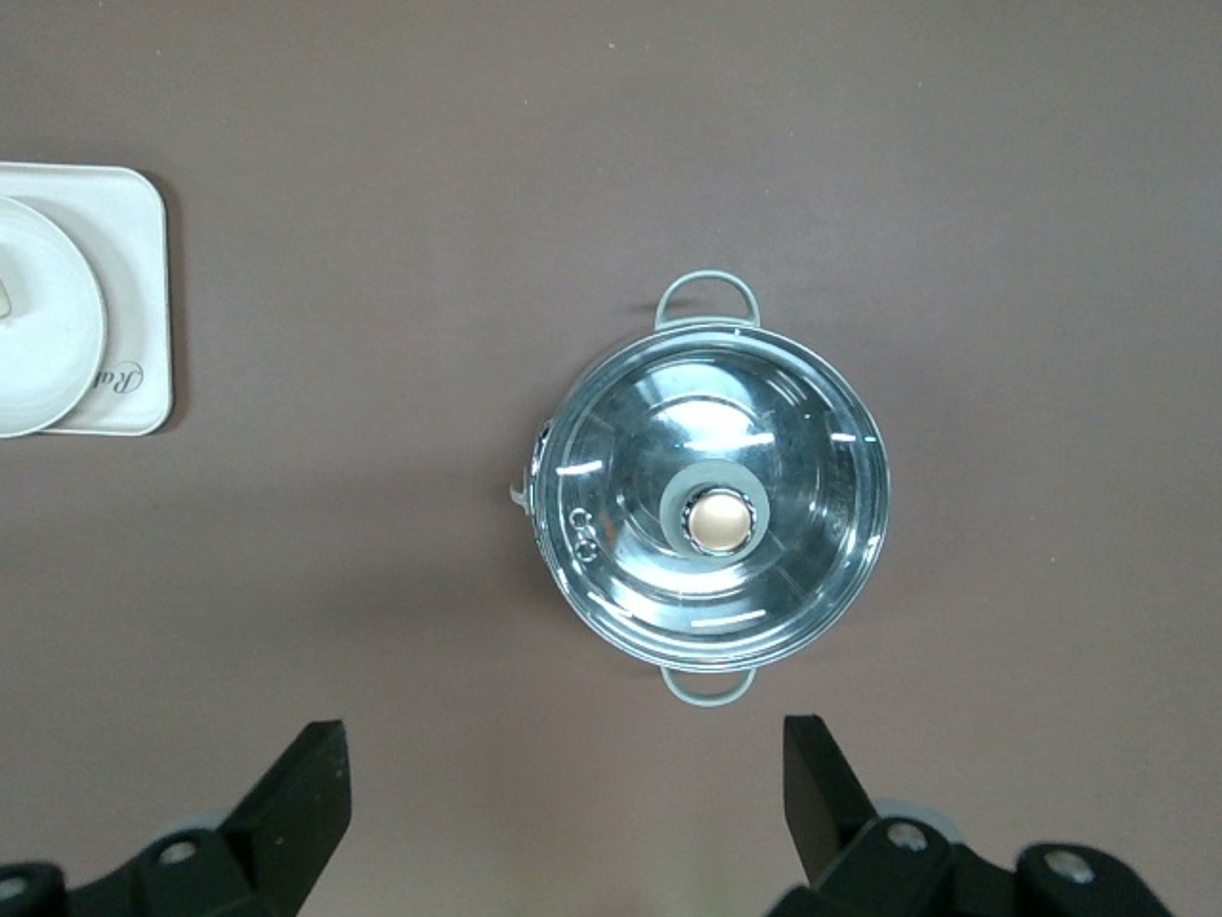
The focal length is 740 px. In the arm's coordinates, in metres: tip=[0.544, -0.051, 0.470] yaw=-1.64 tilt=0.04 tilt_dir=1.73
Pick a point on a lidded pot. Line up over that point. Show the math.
Lidded pot: pixel (711, 516)
Going straight down, the gripper lands at: (619, 468)
Offset right in the picture ≈ 0.060 m
Offset up in the picture ≈ -0.013 m
Picture right, in the arm's axes = (cos(yaw), sin(yaw)) = (cos(-1.64), sin(-1.64)) = (-0.069, -0.998)
Picture up, in the arm's axes = (-sin(yaw), cos(yaw)) = (0.998, -0.069)
Move = offset right × picture right + offset up × picture up = 0.060 × (-0.069, -0.998) + (-0.013) × (0.998, -0.069) = (-0.017, -0.059) m
Target = tip + move = (0.544, -0.051) + (-0.017, -0.059) = (0.527, -0.110) m
Distance to move = √((-0.017)² + (-0.059)²) = 0.061 m
Lined up already (within 0.02 m)? 0.061 ≥ 0.02, so no
